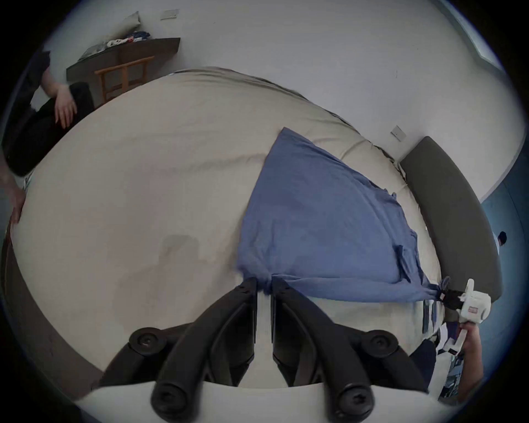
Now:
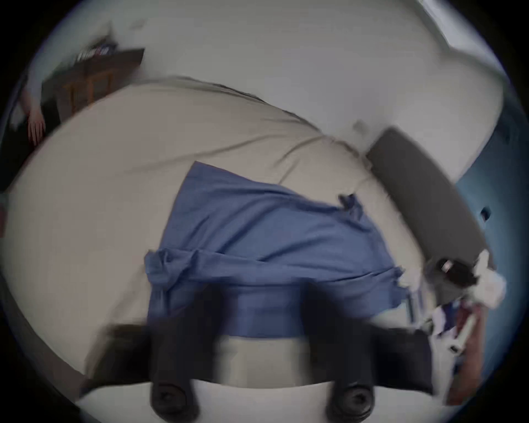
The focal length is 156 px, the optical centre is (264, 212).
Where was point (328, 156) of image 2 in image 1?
[371, 163]
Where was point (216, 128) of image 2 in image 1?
[280, 126]
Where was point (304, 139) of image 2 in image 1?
[351, 144]
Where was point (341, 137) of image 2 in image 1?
[377, 141]
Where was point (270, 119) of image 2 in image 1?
[320, 120]
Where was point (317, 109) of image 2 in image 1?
[358, 112]
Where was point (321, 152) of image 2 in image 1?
[366, 159]
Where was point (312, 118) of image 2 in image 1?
[352, 120]
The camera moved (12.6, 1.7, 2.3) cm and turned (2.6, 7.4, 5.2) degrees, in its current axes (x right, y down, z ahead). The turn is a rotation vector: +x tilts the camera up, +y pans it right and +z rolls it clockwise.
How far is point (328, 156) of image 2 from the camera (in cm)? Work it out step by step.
In image 1: (371, 163)
Lens distortion: too large to triangulate
Depth by eye ≈ 74.4 cm
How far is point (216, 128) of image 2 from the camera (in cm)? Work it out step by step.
In image 1: (280, 126)
Lens distortion: too large to triangulate
Depth by eye ≈ 45.3 cm
